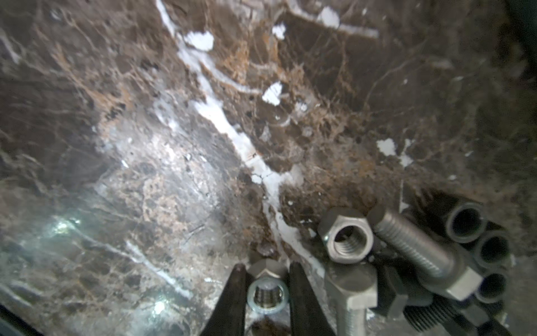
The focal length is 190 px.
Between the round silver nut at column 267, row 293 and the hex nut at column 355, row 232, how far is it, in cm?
5.3 cm

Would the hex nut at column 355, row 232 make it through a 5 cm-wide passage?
yes

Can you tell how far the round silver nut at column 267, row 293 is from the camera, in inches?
3.6 in

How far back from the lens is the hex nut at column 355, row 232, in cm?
10.0 cm

